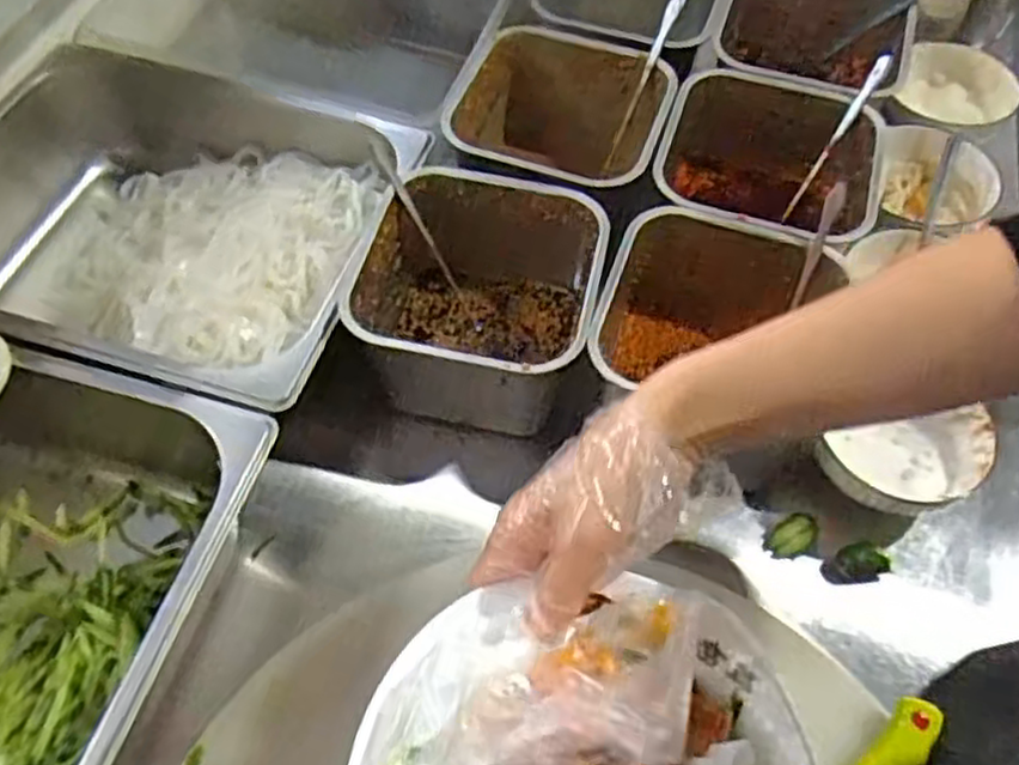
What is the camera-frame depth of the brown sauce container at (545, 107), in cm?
71.2
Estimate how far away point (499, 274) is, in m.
0.56
